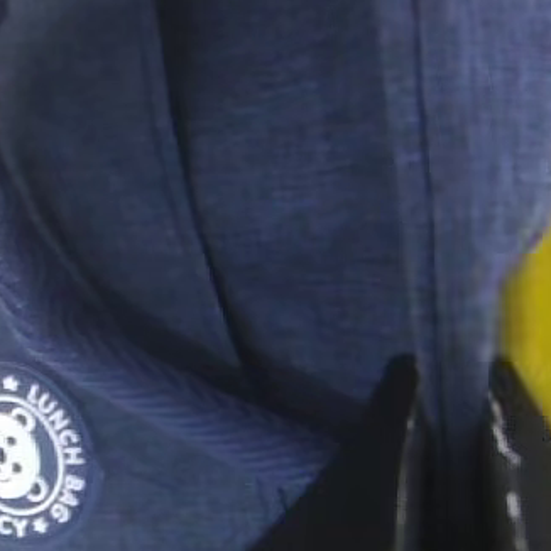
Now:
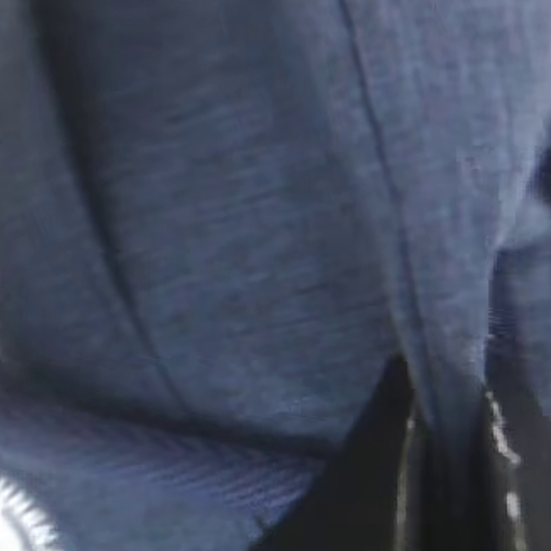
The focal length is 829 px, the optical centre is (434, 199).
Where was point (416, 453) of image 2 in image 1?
on the gripper
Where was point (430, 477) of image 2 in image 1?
on the gripper
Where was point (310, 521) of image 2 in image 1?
on the gripper
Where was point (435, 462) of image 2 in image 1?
on the gripper
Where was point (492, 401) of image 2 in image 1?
on the gripper
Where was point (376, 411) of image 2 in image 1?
on the gripper
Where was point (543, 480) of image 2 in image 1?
on the gripper
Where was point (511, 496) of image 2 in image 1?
on the gripper
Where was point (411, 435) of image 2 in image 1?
on the gripper
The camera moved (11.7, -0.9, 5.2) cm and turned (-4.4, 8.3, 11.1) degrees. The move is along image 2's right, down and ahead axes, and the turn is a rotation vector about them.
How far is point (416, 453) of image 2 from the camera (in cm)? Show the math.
In image 1: it moves with the camera, so can't triangulate
Depth by eye ≈ 9.2 cm
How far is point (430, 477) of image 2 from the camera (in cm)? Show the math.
In image 1: it moves with the camera, so can't triangulate
Depth by eye ≈ 9.6 cm
